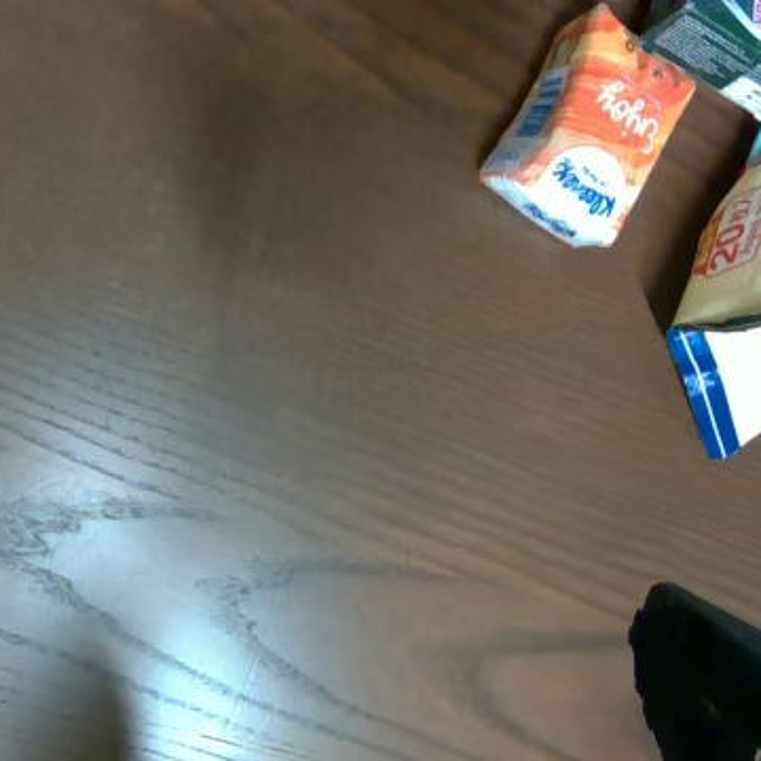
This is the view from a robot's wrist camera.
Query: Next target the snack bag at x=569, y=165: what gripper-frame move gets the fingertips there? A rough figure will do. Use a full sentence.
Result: The three-part move needed to put the fingertips on the snack bag at x=569, y=165 is 10 cm to the right, 3 cm up and 19 cm forward.
